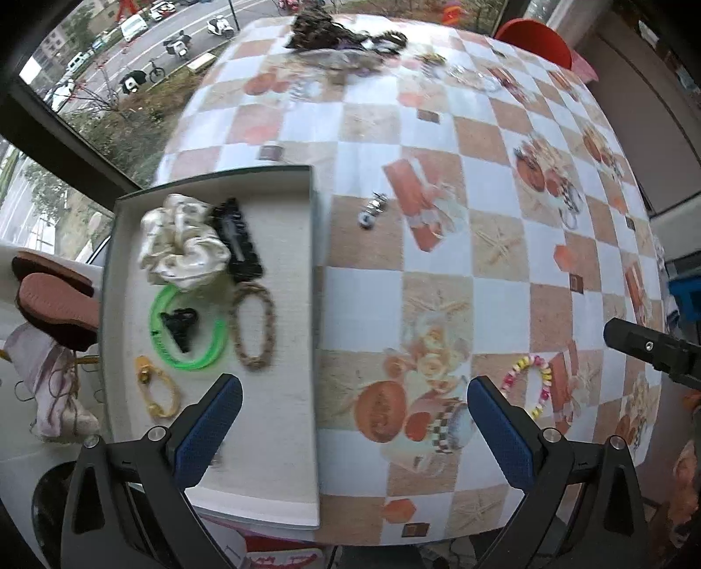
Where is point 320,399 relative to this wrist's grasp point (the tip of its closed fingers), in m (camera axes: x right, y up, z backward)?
(-0.026, -0.046, -0.075)

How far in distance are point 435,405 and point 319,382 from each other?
98 mm

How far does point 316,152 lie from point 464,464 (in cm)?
32.8

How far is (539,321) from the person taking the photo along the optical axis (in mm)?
216

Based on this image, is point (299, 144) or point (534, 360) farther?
point (299, 144)

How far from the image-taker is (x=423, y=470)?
0.197 metres

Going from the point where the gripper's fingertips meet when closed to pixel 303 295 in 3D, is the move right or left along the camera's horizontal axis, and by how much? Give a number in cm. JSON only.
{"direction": "left", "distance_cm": 3.9}

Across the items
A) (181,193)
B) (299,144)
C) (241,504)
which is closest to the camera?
(241,504)

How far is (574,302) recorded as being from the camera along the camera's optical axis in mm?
219

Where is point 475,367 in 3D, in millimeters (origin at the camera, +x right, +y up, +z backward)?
(105, -59, -210)

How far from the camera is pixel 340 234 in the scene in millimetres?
225

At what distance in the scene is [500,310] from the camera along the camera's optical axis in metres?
0.218

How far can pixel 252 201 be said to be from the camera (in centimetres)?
22.3

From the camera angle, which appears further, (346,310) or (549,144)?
(549,144)

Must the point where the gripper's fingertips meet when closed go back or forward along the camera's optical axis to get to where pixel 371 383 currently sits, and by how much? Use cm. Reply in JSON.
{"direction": "forward", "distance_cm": 7.8}

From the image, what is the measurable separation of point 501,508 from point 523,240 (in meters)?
0.282

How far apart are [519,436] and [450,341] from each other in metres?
0.155

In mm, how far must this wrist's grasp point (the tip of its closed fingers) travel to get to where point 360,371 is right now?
83

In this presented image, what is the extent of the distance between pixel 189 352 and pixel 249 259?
9.8 cm

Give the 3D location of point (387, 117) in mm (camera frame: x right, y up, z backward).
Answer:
(38, 200, -246)

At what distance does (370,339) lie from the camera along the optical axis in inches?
8.39

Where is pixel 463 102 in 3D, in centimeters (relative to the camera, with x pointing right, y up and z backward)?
(14.0, 25.0, -25.5)

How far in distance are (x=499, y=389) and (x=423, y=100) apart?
12.84 inches

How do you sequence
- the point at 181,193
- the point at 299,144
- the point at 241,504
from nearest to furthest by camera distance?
the point at 241,504, the point at 181,193, the point at 299,144

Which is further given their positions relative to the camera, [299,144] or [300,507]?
[299,144]

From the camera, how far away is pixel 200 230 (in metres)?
0.191

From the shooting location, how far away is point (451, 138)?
0.800ft
